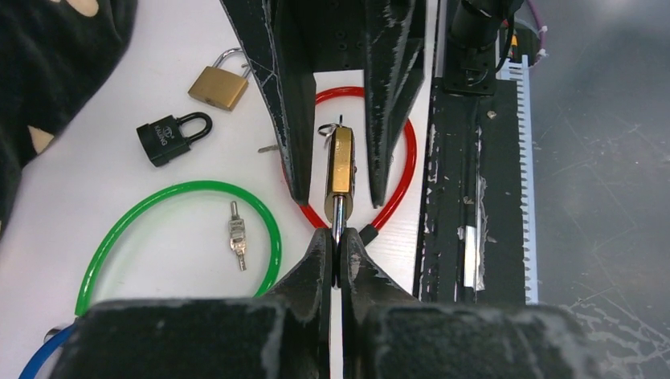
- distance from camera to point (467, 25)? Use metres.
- 0.448 metres
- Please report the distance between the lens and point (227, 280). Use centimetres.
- 39.2 centimetres
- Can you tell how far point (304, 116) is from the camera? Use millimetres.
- 158 millimetres
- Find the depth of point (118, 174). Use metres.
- 0.447 metres
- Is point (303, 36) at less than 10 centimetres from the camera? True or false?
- False
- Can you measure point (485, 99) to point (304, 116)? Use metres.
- 0.382 metres
